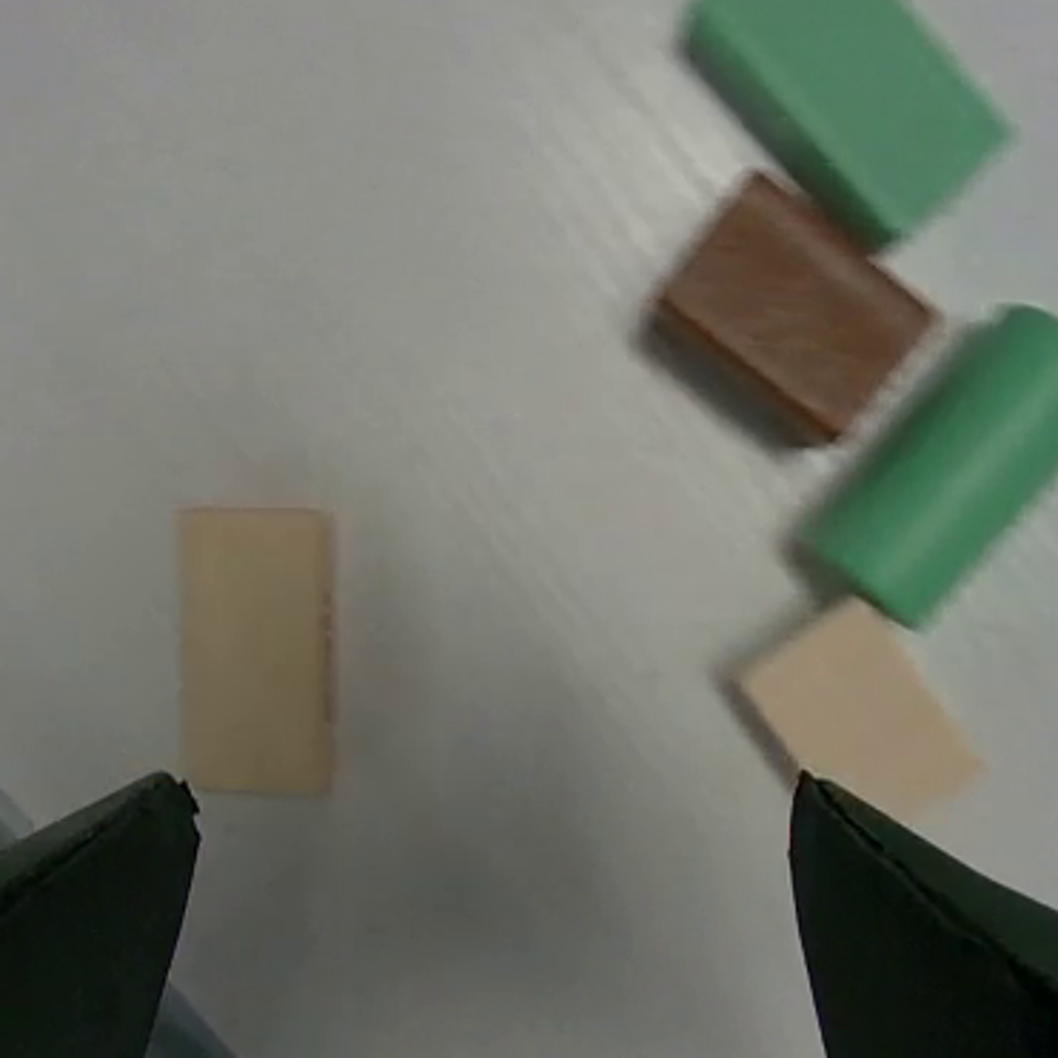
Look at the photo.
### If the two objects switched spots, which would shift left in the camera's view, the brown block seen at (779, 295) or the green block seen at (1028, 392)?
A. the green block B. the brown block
A. the green block

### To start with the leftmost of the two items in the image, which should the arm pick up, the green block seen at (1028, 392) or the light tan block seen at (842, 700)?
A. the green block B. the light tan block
B. the light tan block

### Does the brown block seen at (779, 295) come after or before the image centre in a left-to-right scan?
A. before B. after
B. after

